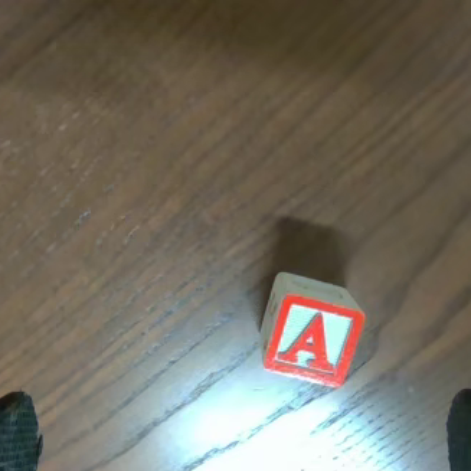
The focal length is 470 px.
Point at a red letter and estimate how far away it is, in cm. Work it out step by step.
Pixel: (308, 343)
Endpoints: (299, 336), (333, 368)
Apparent span = √((333 - 299)² + (368 - 336)²) = 47 px
Physical span ≈ 1.7 cm
Depth = focal length · physical span / apparent span = 470 · 1.7 / 47 = 17.0 cm
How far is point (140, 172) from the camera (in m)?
0.182
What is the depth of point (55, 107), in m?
0.176
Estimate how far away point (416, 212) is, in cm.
18.5
